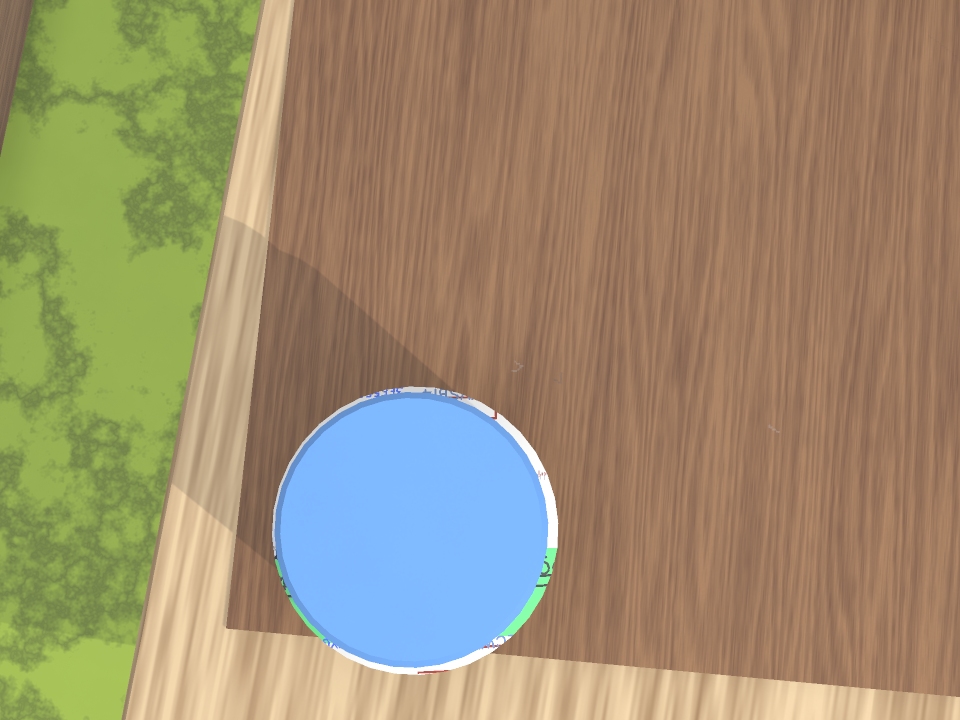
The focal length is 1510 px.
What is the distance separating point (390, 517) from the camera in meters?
0.45

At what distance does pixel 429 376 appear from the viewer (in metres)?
0.55

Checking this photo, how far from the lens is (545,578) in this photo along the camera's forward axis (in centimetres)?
46.1

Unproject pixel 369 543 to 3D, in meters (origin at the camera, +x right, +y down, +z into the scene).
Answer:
(-0.032, 0.054, 0.444)

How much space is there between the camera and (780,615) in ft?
1.75

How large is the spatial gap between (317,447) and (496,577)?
0.214 ft

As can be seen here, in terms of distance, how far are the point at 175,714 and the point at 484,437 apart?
17.4cm

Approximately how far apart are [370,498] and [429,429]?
0.088ft

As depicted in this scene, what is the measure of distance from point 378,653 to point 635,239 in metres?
0.19

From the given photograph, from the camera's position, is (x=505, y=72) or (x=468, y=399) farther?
(x=505, y=72)

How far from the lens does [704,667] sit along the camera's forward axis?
20.97 inches

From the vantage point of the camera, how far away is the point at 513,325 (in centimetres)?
54.9

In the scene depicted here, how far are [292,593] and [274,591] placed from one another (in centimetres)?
9.7

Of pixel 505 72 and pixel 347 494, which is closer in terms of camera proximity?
pixel 347 494

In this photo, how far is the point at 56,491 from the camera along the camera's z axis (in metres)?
1.17

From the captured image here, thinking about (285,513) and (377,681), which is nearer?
(285,513)

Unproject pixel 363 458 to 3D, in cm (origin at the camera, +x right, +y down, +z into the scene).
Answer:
(-3.4, 2.9, 44.7)

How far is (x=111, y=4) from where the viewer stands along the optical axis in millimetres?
1214

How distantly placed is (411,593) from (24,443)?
80.3cm

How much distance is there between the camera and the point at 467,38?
562 millimetres

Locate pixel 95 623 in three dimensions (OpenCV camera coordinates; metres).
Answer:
(-0.294, 0.201, 1.155)
